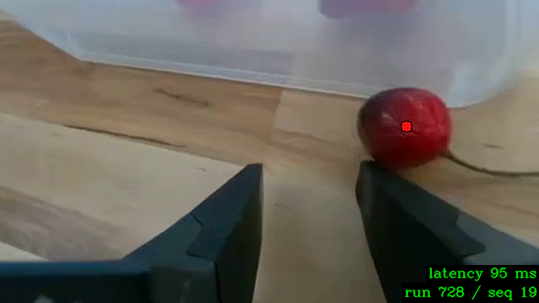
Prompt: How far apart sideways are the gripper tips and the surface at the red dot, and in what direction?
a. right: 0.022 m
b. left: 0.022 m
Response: a. right: 0.022 m

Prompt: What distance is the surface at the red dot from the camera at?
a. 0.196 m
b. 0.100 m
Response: b. 0.100 m

